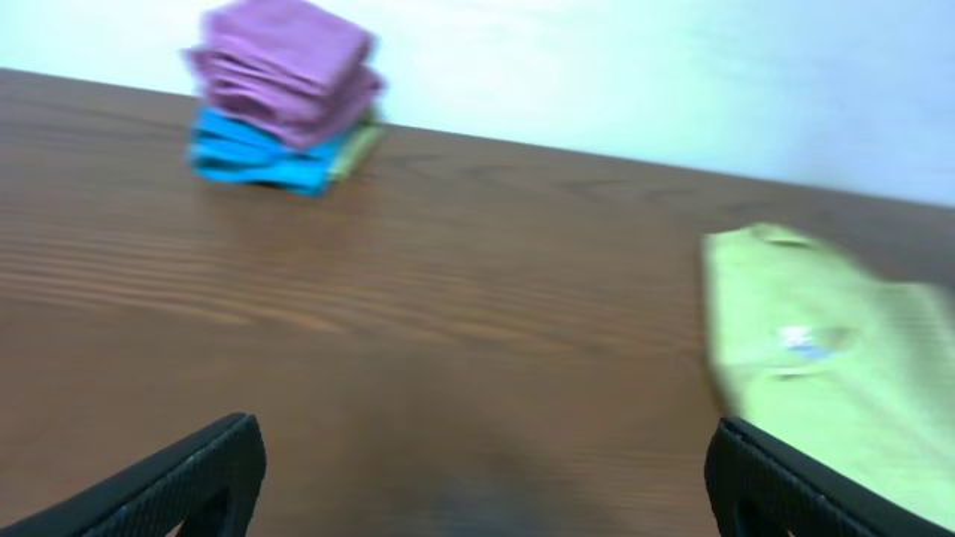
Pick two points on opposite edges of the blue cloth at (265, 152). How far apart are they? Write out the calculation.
Real size ~ 11.5 cm
Endpoints: (193, 142), (331, 162)
Size in the image = sqrt((331 - 193)**2 + (162 - 142)**2) = 139 px
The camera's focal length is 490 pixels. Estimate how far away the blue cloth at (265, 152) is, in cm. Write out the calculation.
Distance from the camera = focal length * real size / size in the image = 490 * 11.5 / 139 = 40.5 cm
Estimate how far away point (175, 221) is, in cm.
37.7
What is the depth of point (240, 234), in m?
0.379
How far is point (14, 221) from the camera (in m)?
0.346
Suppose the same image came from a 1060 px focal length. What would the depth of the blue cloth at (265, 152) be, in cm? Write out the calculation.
Distance from the camera = focal length * real size / size in the image = 1060 * 11.5 / 139 = 87.7 cm
